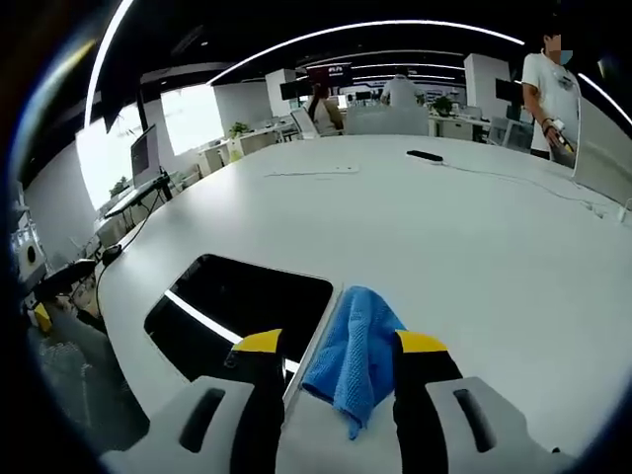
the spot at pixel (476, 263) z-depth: 0.195 meters
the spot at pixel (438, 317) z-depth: 0.157 meters
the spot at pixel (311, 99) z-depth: 1.903 meters
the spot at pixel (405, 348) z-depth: 0.084 meters
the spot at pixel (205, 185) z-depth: 0.718 meters
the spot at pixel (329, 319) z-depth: 0.173 meters
